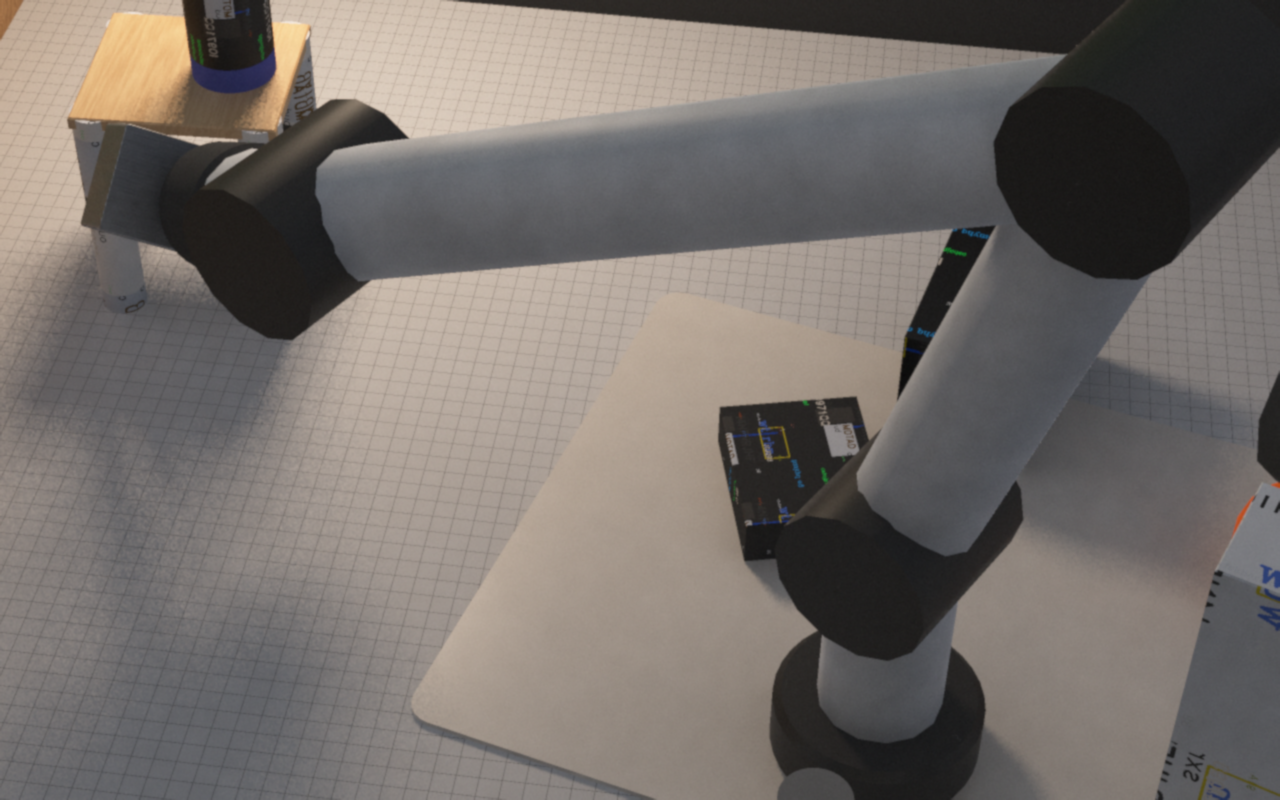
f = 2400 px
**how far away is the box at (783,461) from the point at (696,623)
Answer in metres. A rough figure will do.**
0.1 metres

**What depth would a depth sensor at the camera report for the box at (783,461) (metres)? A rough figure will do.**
1.3 metres

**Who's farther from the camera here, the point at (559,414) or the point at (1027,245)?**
The point at (559,414)

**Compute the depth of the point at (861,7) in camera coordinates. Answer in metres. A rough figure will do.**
1.6 metres

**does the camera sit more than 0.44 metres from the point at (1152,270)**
Yes

